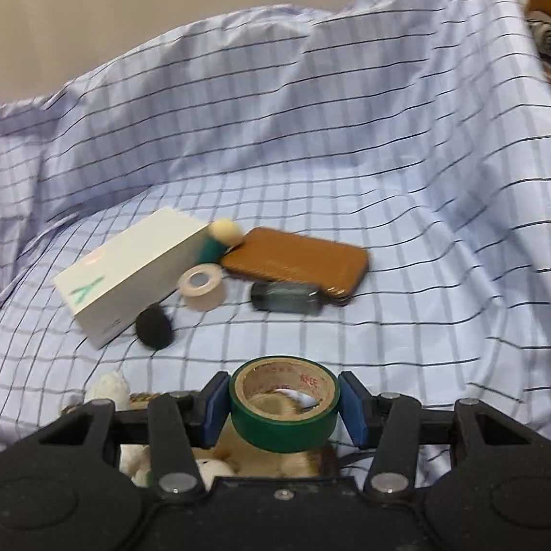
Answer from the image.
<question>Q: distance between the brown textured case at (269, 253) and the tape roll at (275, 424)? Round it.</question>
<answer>30 cm</answer>
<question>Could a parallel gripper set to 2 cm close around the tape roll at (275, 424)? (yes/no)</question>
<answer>no</answer>
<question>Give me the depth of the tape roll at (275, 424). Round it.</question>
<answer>11 cm</answer>
